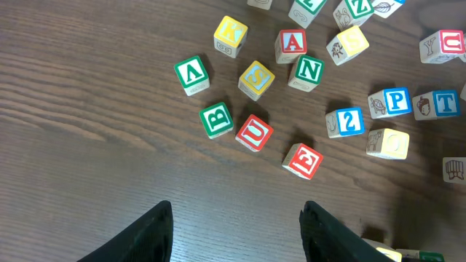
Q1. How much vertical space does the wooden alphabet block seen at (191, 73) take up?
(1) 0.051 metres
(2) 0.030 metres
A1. (2)

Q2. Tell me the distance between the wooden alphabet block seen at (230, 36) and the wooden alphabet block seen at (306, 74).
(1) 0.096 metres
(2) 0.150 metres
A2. (1)

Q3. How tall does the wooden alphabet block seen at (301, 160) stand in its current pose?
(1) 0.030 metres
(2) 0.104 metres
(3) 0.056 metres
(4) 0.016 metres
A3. (1)

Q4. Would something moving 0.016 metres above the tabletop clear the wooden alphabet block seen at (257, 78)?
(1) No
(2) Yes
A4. (1)

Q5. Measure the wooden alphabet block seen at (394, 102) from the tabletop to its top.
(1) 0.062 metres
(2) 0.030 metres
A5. (2)

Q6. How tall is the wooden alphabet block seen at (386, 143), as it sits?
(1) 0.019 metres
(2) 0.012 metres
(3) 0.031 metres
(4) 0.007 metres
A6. (3)

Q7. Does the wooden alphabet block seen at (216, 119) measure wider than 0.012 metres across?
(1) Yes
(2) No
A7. (1)

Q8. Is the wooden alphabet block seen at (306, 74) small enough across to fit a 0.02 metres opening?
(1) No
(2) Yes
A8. (1)

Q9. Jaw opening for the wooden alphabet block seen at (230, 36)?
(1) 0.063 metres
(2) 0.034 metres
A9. (2)

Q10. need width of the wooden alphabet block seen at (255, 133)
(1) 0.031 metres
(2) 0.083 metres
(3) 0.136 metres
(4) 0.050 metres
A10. (1)

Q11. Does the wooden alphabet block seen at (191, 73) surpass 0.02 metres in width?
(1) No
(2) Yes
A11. (2)

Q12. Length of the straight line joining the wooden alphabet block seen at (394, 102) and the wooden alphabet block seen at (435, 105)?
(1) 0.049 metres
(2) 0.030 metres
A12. (1)

